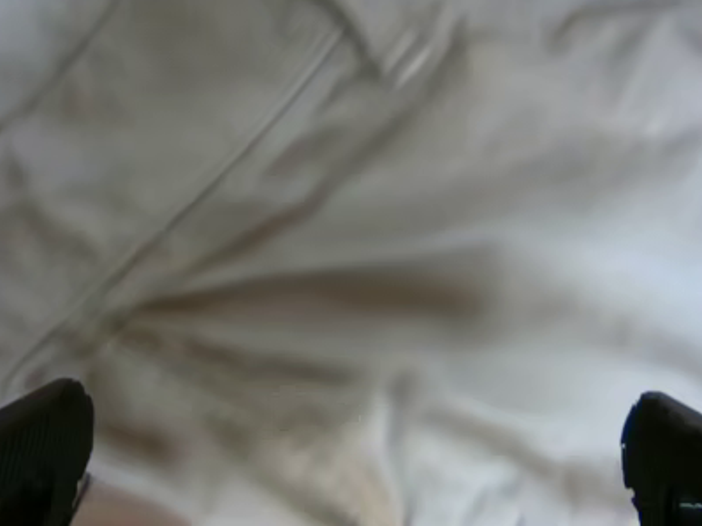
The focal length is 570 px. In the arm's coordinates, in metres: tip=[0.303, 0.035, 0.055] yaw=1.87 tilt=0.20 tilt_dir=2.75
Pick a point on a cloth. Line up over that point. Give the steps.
Cloth: pixel (456, 171)
Where the gripper would land: (328, 262)
Error right in the image ≈ 0.035 m
Error up in the image ≈ 0.025 m
Image right, in the arm's axes = (cos(yaw), sin(yaw)) = (cos(1.87), sin(1.87)) = (-0.295, 0.956)
Image up, in the arm's axes = (-sin(yaw), cos(yaw)) = (-0.956, -0.295)
Move = error right * image right + error up * image up = 0.035 * (-0.295, 0.956) + 0.025 * (-0.956, -0.295) = (-0.034, 0.026) m
Goal = tip + move = (0.303, 0.035) + (-0.034, 0.026) = (0.269, 0.061) m
Length of the move = sqrt((-0.034)^2 + 0.026^2) = 0.043 m
Lined up before moving (within 0.02 m)? 0.043 >= 0.02, so no
